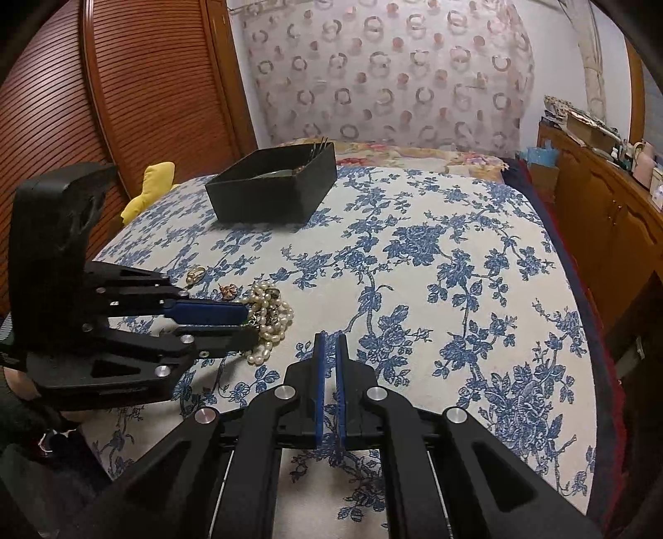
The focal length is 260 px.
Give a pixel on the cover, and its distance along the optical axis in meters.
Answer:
(435, 257), 0.209 meters

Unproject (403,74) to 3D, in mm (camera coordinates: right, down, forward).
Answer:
(557, -1551, 1400)

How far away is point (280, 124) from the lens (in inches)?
78.62

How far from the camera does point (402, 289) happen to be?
7.42 inches

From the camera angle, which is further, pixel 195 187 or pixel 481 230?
pixel 195 187

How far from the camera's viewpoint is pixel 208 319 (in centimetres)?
16.4

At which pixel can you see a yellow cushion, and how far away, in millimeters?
[153, 187], 594 millimeters

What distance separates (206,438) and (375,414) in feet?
0.174

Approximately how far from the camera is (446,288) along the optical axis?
0.599ft

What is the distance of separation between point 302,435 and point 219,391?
0.105 meters

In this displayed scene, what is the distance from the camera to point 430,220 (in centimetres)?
25.0

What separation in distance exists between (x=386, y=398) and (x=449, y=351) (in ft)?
0.294

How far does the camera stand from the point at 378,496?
9.2 cm

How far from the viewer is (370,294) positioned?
19.0 centimetres

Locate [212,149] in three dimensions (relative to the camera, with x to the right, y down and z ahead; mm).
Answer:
(-607, -673, 1095)

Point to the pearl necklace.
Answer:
(269, 328)

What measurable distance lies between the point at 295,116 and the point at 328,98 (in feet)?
1.169

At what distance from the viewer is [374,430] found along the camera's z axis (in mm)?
68

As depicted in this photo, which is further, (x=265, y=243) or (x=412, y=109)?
(x=412, y=109)

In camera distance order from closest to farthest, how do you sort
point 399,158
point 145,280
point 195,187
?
point 145,280, point 195,187, point 399,158

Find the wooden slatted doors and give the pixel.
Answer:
[124,104]
